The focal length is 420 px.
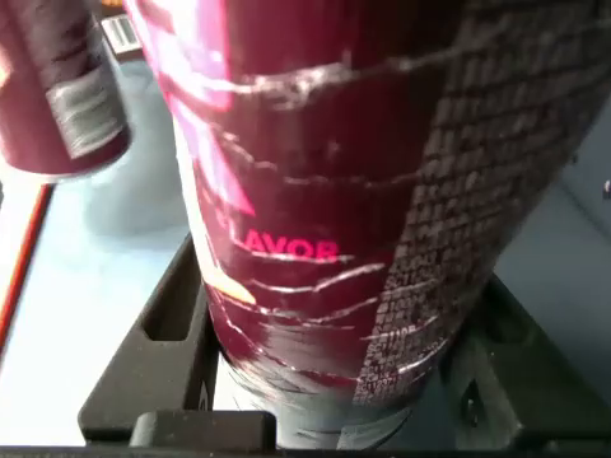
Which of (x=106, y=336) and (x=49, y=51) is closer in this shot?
(x=49, y=51)

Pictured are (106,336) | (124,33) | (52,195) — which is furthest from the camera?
(124,33)

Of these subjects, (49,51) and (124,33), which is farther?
(124,33)

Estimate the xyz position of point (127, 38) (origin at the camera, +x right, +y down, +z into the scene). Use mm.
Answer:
(-152, -163, 349)

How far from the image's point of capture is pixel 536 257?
0.697 feet

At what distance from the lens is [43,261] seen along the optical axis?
22.6 centimetres

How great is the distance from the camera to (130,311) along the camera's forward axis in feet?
0.661

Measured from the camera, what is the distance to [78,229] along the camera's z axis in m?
0.239

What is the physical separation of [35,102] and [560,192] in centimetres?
26.2

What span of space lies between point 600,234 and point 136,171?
266 millimetres

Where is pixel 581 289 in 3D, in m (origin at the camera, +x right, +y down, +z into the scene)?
(0.129, 0.028, 0.198)

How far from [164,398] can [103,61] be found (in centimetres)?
15.9

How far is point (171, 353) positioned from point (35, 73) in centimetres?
13.8

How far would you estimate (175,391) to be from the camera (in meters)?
0.072

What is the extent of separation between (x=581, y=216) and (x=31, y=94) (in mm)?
264

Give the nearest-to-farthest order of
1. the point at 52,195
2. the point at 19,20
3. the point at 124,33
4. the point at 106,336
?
1. the point at 19,20
2. the point at 106,336
3. the point at 52,195
4. the point at 124,33

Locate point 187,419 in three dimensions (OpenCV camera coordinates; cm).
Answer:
(-1.9, 3.0, 6.5)

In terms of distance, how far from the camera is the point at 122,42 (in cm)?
35.0

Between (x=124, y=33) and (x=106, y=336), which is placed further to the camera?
(x=124, y=33)

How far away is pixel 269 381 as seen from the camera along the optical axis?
0.268 feet

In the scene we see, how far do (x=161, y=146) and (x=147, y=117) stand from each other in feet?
0.134

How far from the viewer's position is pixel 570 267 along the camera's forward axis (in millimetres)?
206

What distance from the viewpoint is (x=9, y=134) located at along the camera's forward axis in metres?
0.171
